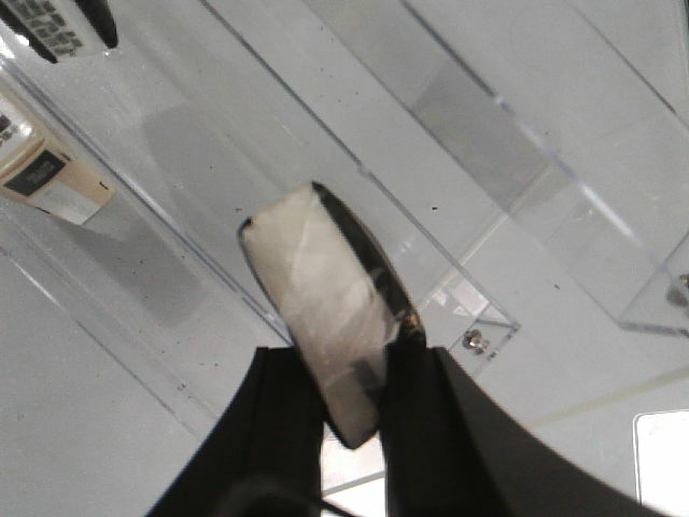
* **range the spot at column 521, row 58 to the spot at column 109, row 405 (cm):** 27.1
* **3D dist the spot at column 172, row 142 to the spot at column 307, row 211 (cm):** 16.4
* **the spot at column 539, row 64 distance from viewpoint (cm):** 29.3
